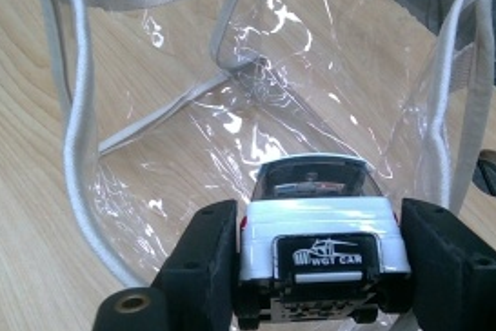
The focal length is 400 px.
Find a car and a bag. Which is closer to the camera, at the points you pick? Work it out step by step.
Car: pixel (322, 262), depth ≈ 9.0 cm
Bag: pixel (218, 79), depth ≈ 35.8 cm
Depths: 9.0 < 35.8
Answer: car
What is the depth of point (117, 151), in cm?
32.5
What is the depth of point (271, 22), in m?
0.389
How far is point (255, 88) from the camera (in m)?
0.360
